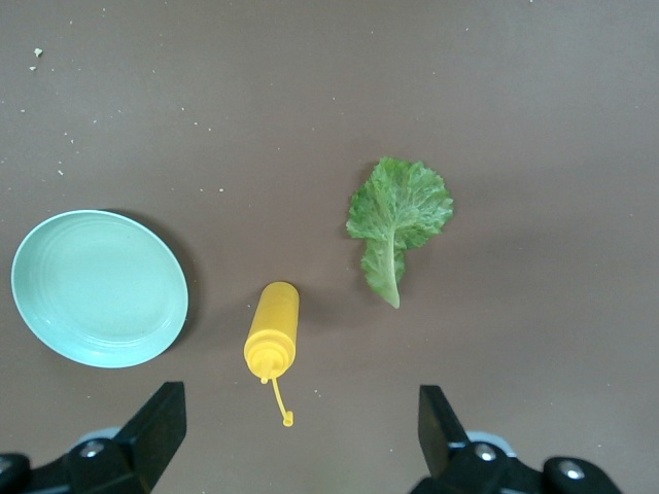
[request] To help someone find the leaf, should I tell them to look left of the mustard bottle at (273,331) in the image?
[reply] no
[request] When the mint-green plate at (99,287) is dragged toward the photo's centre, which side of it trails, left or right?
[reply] left
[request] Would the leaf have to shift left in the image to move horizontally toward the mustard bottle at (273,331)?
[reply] yes
